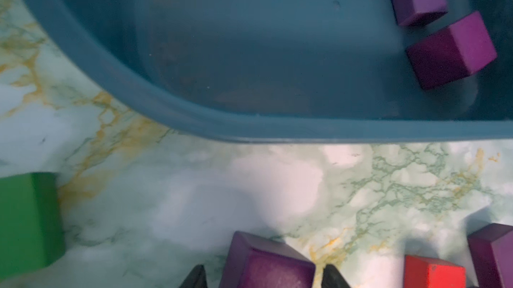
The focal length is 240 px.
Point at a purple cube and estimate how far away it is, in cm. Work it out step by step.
Pixel: (452, 53)
Endpoints: (439, 30), (465, 77)
Span in the image = sqrt((465 - 439)^2 + (77 - 30)^2) = 54 px
True span ≈ 2.9 cm
Distance from the camera = focal length * true span / span in the image = 240 * 2.9 / 54 = 12.9 cm
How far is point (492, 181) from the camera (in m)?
0.177
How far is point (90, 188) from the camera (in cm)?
9.9
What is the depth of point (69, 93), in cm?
9.9
